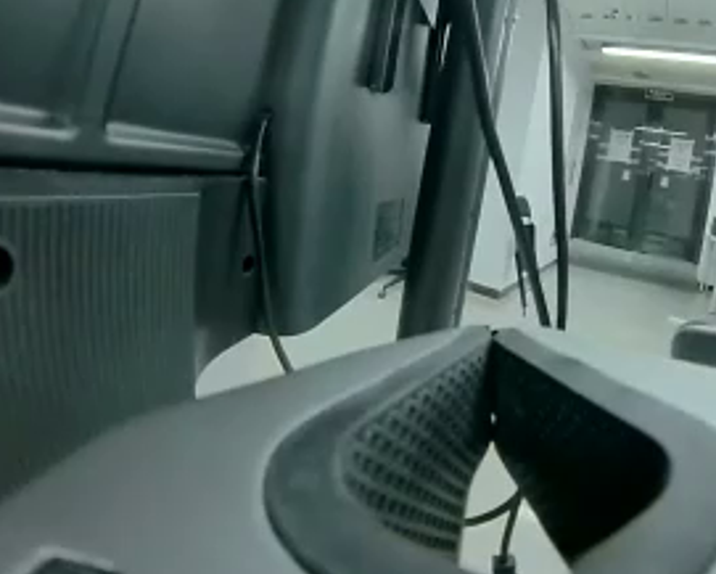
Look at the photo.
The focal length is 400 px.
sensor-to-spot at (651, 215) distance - 4405 mm
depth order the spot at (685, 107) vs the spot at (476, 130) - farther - the spot at (685, 107)
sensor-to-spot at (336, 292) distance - 335 mm
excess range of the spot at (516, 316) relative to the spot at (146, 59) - 3025 mm
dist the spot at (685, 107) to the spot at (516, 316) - 3889 mm
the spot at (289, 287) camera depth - 278 mm
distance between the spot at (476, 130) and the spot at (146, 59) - 258 mm
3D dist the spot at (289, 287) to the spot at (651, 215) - 5745 mm
